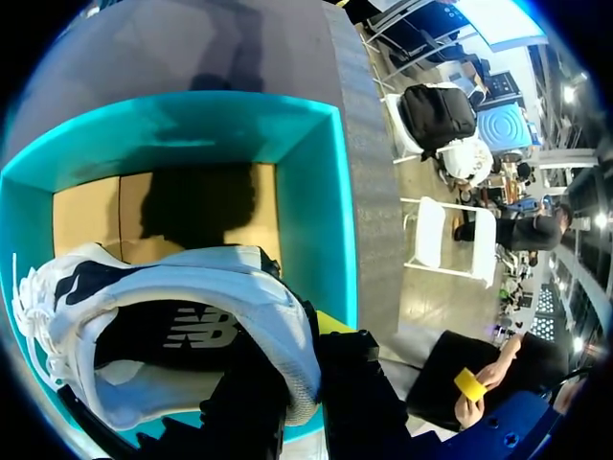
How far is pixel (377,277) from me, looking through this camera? ~0.34 metres
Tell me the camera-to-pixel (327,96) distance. ~0.30 metres
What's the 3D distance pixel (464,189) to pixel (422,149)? ~1.64 metres
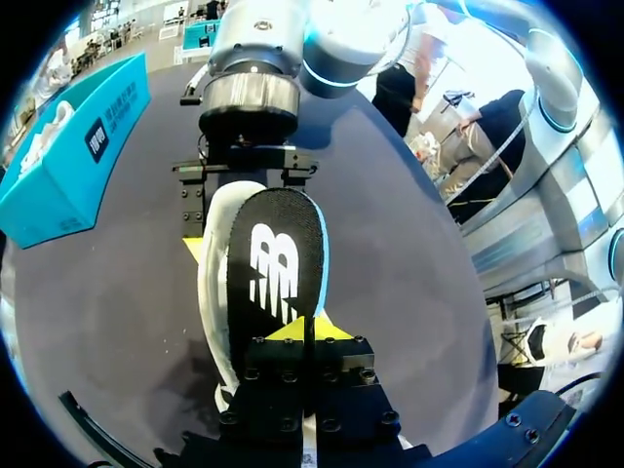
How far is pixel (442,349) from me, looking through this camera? ~0.23 metres
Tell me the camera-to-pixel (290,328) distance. ~0.10 metres
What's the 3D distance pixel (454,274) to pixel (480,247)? ~0.40 metres
